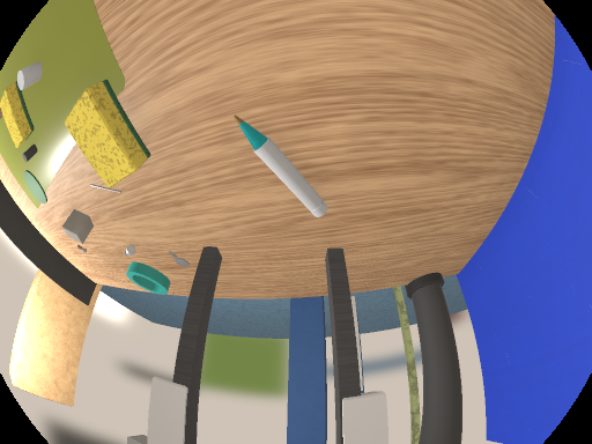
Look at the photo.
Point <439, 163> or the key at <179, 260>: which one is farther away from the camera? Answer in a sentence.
Of point <439, 163> and the key at <179, 260>, the one with the larger depth is the key at <179, 260>.
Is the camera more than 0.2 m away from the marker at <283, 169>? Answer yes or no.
no
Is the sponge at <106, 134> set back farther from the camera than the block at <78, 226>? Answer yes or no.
no
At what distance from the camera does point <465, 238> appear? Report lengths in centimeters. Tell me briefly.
The range from the camera to point <465, 238> is 26.5 cm.
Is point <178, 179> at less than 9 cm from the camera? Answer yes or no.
no
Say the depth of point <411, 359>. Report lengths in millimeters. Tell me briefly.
Point <411, 359> lies at roughly 716 mm from the camera.
